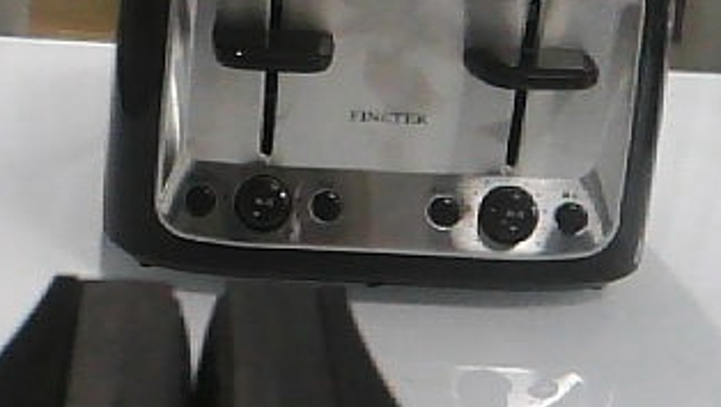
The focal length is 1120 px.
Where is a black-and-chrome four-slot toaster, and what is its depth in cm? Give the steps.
Location: (389, 77)
Edges: (117, 58), (660, 97)
Size in pixels = √((660 − 117)² + (97 − 58)²) = 544 px
Actual size ≈ 24.9 cm
Distance = focal length × actual size ÷ size in pixels = 1120 × 24.9 ÷ 544 = 51.3 cm
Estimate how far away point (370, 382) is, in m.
0.10
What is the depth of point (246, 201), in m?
0.52
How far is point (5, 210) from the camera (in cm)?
61.8
